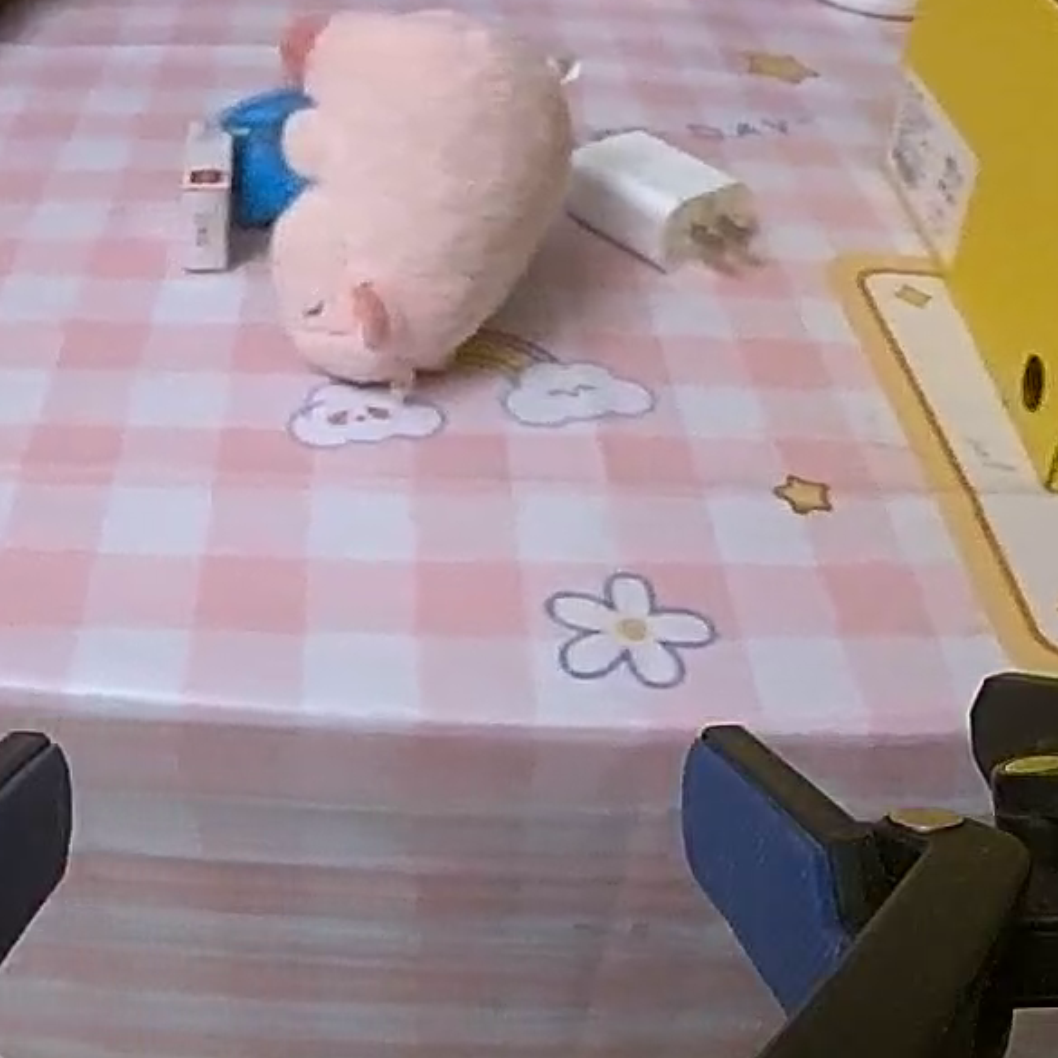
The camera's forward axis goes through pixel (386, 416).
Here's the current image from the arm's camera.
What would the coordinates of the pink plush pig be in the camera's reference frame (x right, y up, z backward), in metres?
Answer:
[0.013, 0.076, -0.360]
